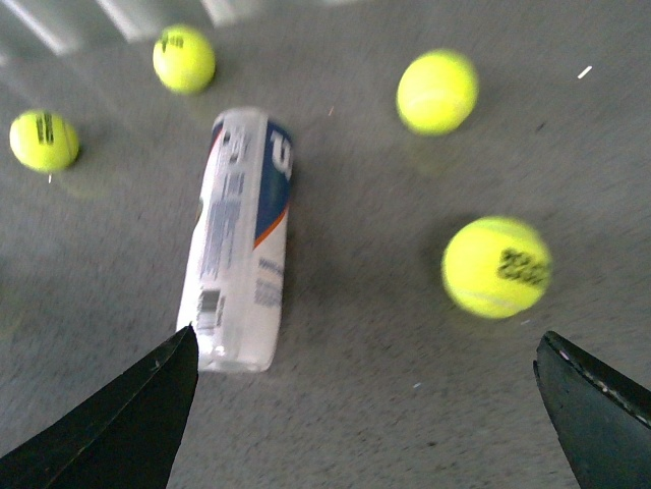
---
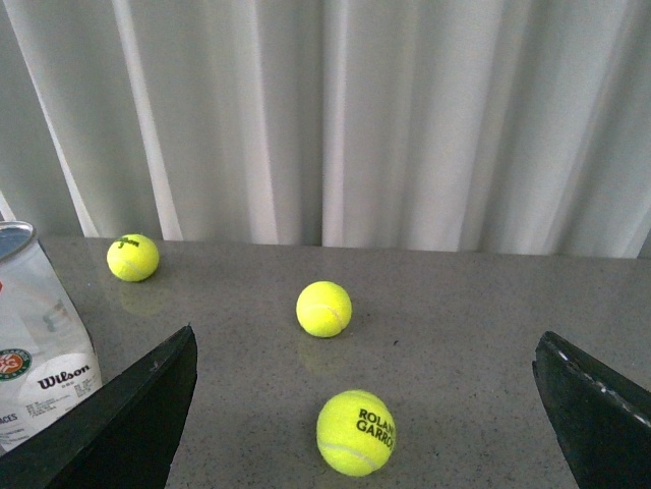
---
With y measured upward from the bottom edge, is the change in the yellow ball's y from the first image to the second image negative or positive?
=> Negative.
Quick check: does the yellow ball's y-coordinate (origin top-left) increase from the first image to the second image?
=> Yes.
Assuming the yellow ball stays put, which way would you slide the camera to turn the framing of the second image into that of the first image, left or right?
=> Left.
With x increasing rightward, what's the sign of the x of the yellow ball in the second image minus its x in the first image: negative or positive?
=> Negative.
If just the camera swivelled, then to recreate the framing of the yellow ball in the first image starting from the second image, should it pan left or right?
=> Left.
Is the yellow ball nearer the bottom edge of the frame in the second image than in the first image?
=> Yes.
